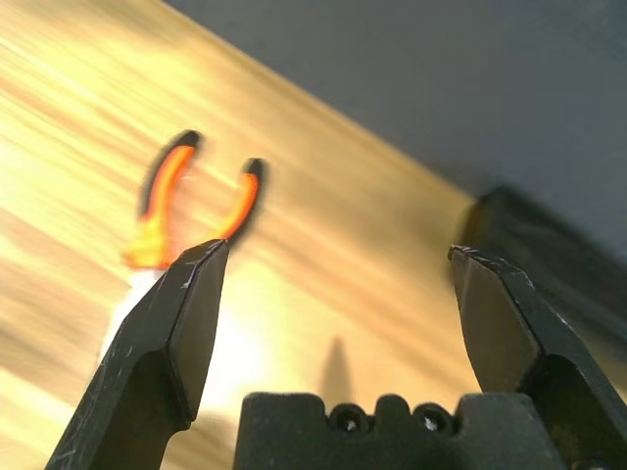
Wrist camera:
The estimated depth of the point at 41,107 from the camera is 8.7 inches.
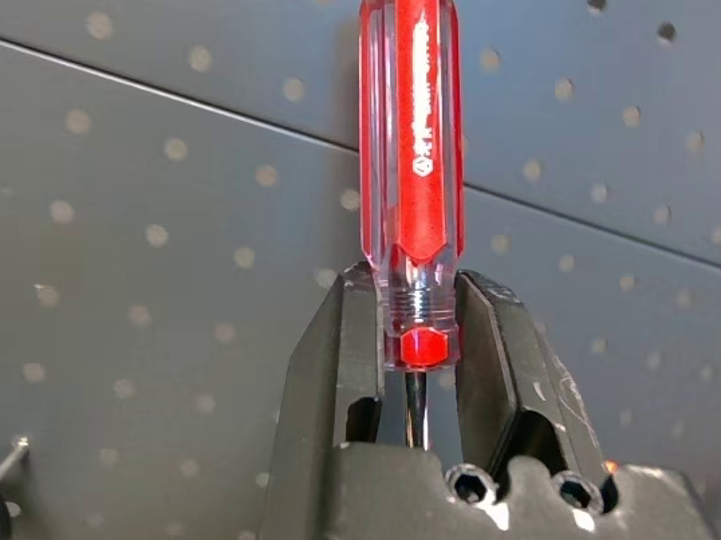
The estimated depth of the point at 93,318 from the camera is 6.2 inches.
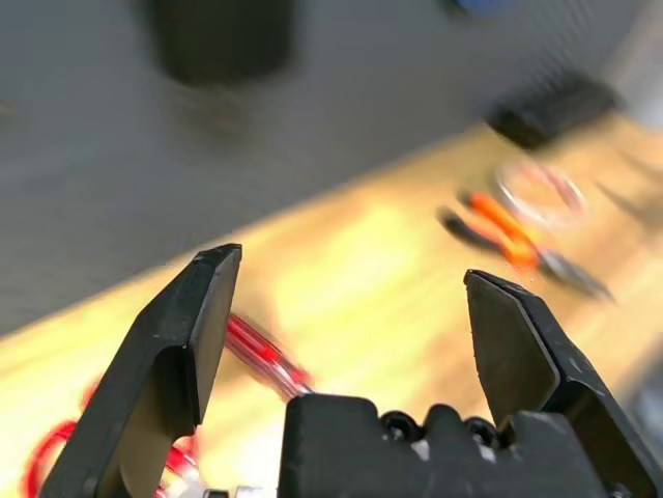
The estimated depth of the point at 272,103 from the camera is 11.6 inches.
